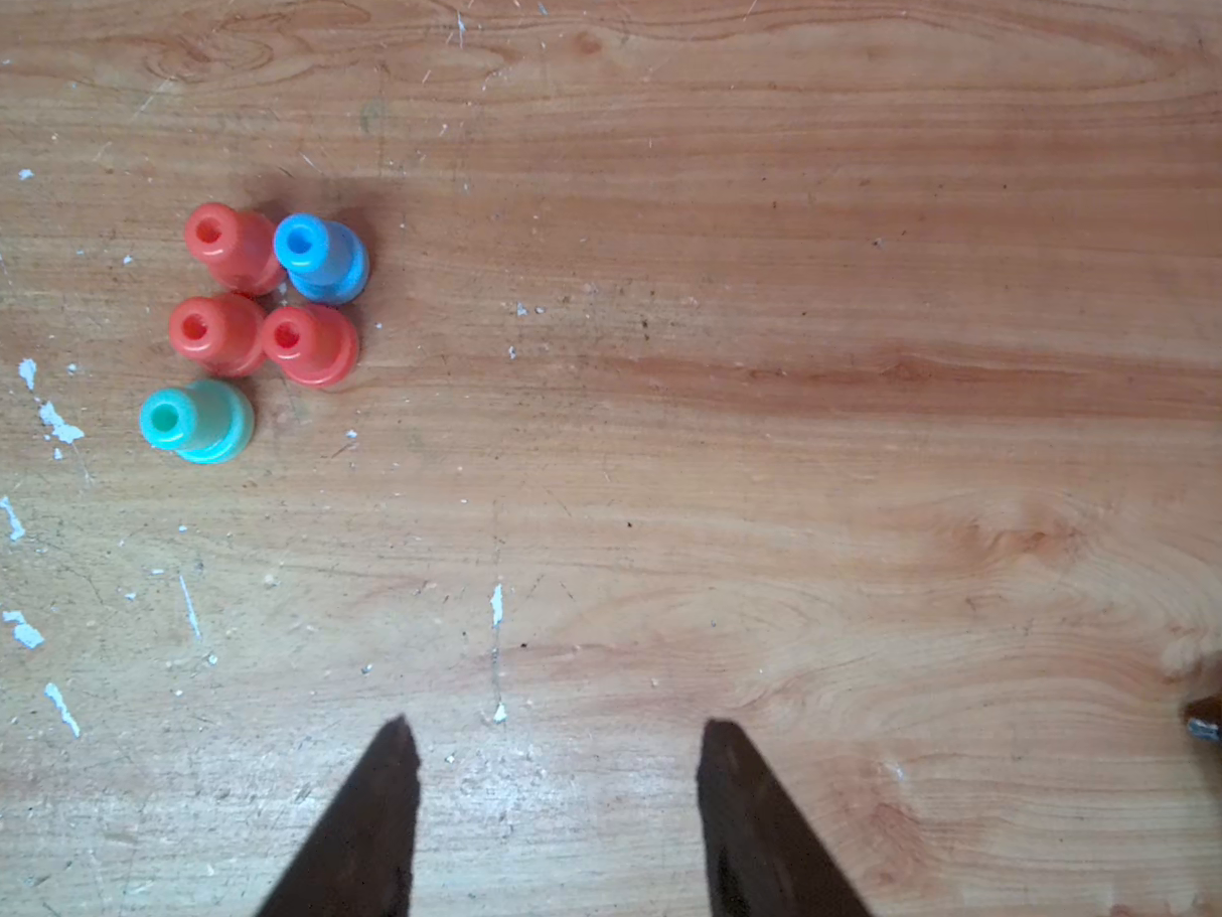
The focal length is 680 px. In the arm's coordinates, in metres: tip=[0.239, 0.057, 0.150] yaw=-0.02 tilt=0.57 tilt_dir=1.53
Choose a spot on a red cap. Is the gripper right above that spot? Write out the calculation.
Red cap: pixel (230, 236)
Spot straight below the gripper: (559, 584)
Gap right in the picture ≈ -0.102 m
Gap up in the picture ≈ 0.102 m
Picture right, in the arm's axes = (cos(yaw), sin(yaw)) = (cos(-0.02), sin(-0.02)) = (1.000, -0.020)
Picture up, in the arm's axes = (-sin(yaw), cos(yaw)) = (0.020, 1.000)
Move = gap right × picture right + gap up × picture up = -0.102 × (1.000, -0.020) + 0.102 × (0.020, 1.000) = (-0.100, 0.104) m
Goal = tip + move = (0.239, 0.057) + (-0.100, 0.104) = (0.139, 0.161) m
Distance to move = √((-0.100)² + 0.104²) = 0.144 m
Lined up (within 0.02 m)? 0.144 ≥ 0.02, so no
